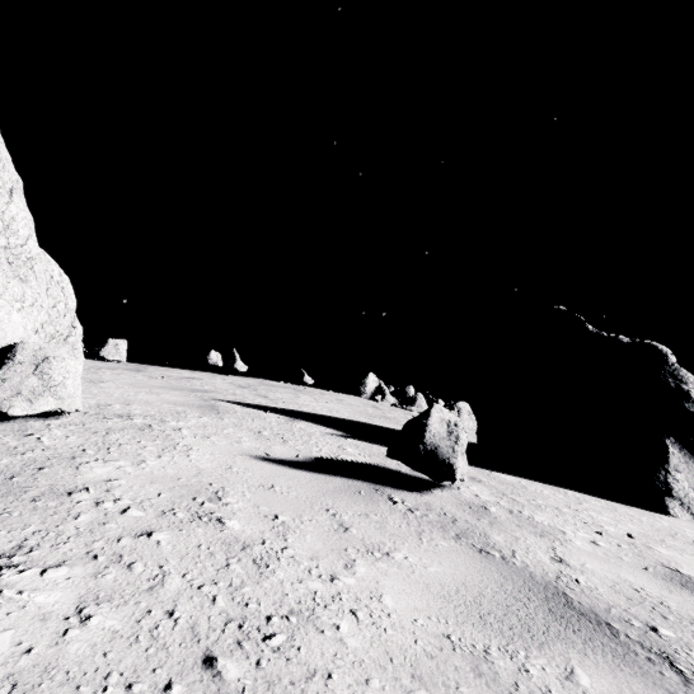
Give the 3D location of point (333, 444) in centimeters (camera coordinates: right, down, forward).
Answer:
(-14, 104, 444)

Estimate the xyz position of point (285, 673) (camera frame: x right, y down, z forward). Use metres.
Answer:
(-0.16, 0.86, 1.12)

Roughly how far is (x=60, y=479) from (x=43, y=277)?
342 centimetres

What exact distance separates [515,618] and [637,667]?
390 millimetres

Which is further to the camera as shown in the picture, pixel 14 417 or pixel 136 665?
pixel 14 417

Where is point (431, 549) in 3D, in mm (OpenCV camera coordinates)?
(440, 1047, 2156)

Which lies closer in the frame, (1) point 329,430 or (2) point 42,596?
(2) point 42,596

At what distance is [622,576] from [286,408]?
4983 mm

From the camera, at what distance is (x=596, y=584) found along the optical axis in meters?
2.10

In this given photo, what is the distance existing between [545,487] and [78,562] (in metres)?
4.67

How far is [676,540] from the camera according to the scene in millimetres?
3432

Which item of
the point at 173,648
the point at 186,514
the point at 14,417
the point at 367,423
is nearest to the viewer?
the point at 173,648

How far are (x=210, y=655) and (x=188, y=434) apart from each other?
264cm

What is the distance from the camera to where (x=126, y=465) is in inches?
97.6

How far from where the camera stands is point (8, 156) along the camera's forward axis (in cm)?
339

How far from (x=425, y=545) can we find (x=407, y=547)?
0.12 meters

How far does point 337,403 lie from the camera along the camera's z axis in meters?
10.0

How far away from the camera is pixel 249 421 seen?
4783 millimetres

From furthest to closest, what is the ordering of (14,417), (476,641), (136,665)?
(14,417), (476,641), (136,665)

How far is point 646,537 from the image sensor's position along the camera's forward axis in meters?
3.33

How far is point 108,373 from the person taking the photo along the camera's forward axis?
7.00 m

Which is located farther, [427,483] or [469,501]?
[427,483]

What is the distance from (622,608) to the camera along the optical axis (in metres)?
1.87
